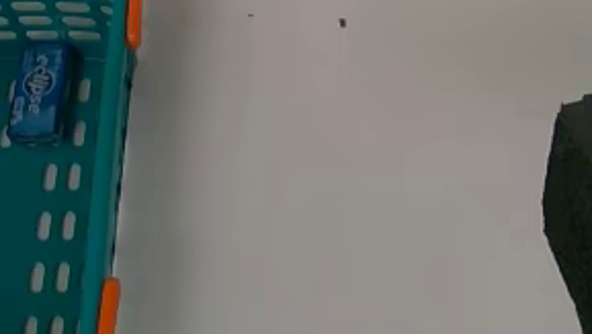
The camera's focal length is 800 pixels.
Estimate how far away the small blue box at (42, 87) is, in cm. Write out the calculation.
Actual size ~ 8.0 cm
Endpoints: (31, 143), (51, 44)
Size in pixels = sqrt((51 - 31)**2 + (143 - 44)**2) = 101 px
Depth = focal length * actual size / size in pixels = 800 * 8.0 / 101 = 63.4 cm
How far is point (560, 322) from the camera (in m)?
0.421
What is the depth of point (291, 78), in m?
0.485
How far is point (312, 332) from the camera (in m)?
0.419
